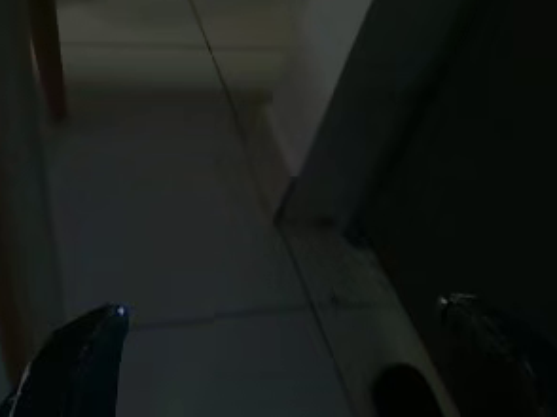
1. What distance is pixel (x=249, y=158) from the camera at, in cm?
It's about 116.6 cm away.
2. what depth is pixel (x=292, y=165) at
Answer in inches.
Roughly 40.8 in from the viewpoint.
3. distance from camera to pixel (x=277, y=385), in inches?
I'd say 35.8 in.
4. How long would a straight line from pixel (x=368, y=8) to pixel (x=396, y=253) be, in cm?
Somewhere around 33.6 cm.
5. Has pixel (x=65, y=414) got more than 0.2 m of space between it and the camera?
no
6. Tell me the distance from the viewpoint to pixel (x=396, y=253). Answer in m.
I'd estimate 1.032 m.
